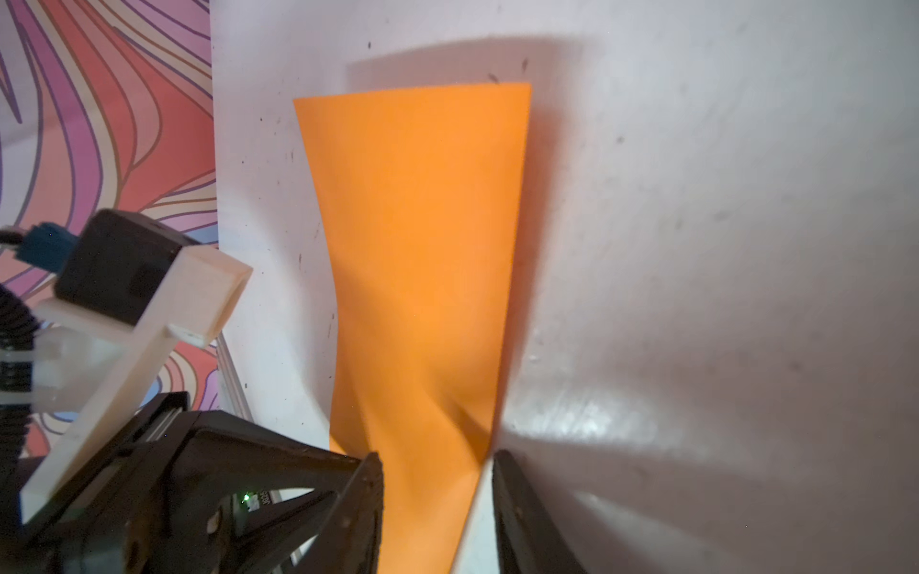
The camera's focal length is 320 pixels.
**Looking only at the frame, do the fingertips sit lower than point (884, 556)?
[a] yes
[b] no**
[b]

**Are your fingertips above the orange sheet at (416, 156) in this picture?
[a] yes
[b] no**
[b]

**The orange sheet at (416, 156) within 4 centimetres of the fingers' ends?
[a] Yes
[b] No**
[b]

